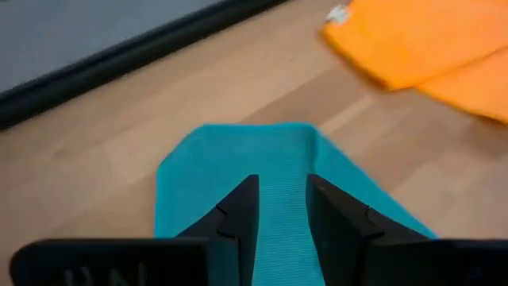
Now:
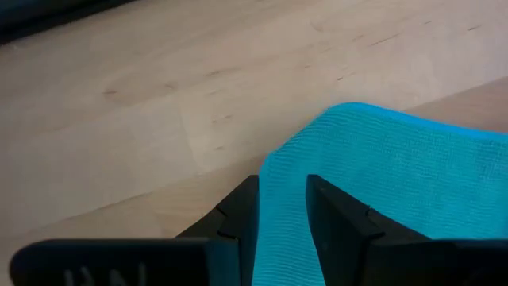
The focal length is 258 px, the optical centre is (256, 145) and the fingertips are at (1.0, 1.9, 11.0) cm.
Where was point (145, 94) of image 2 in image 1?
[83, 149]
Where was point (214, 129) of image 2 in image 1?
[129, 158]
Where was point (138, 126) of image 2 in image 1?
[80, 168]
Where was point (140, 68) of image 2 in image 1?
[78, 134]
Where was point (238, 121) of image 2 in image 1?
[143, 150]
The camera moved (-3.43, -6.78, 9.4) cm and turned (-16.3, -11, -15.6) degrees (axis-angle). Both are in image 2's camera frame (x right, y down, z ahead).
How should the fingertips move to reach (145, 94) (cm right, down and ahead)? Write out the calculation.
Match in image 1: (83, 149)
Lens distortion: small
Corrected for the turn = (83, 149) rotated by (16.3, 11, 15.6) degrees = (154, 39)
Disparity in y = 39 - 94 = -55 px
Pixels from centre = 39 - 145 = -106 px
Depth = (focal length * move down - pixels from centre * move ahead) / disparity = (258 * (-6.78) - (-106) * 9.4) / (-55) = (-1749.24 - (-996.4)) / (-55) = -752.84 / (-55) = 13.7 cm
Right of the camera = (x - centre x) * depth / focal length = (145 - 256) * 13.7 / 258 = -5.9 cm
Down from the camera = (y - centre y) * depth / focal length = (94 - 145) * 13.7 / 258 = -2.7 cm
Offset = (right, down, depth) - fingertips = (-5.9, -2.7, 13.7) - (1.0, 1.9, 11.0) = (-6.9, -4.6, 2.7) cm
Would closing now pinch that exact spot? no
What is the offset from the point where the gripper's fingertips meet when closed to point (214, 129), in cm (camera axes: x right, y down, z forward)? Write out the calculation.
Match in image 1: (129, 158)
Lens distortion: small
Corrected for the turn = (129, 158) rotated by (16.3, 11, 15.6) degrees = (193, 58)
Disparity in y = 58 - 129 = -71 px
Pixels from centre = 58 - 145 = -87 px
Depth = (focal length * move down - pixels from centre * move ahead) / disparity = (258 * (-6.78) - (-87) * 9.4) / (-71) = (-1749.24 - (-817.8)) / (-71) = -931.44 / (-71) = 13.1 cm
Right of the camera = (x - centre x) * depth / focal length = (214 - 256) * 13.1 / 258 = -2.1 cm
Down from the camera = (y - centre y) * depth / focal length = (129 - 145) * 13.1 / 258 = -0.8 cm
Offset = (right, down, depth) - fingertips = (-2.1, -0.8, 13.1) - (1.0, 1.9, 11.0) = (-3.1, -2.7, 2.1) cm
Would closing now pinch that exact spot? no
